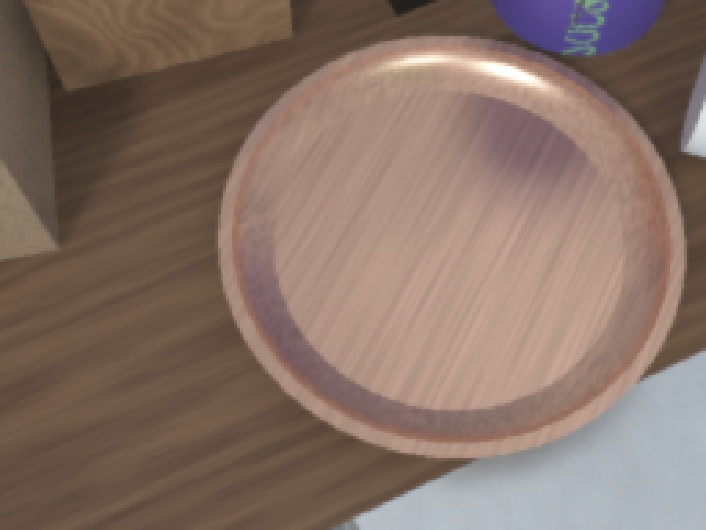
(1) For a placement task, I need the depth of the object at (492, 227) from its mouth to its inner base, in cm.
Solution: 1.0
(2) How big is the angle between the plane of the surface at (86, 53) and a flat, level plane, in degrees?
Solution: 90
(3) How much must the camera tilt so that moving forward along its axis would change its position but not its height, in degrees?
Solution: 66
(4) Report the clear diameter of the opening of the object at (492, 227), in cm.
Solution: 14.2
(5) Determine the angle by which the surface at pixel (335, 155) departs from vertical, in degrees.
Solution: 90
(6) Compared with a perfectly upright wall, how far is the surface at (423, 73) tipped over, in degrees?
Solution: 60
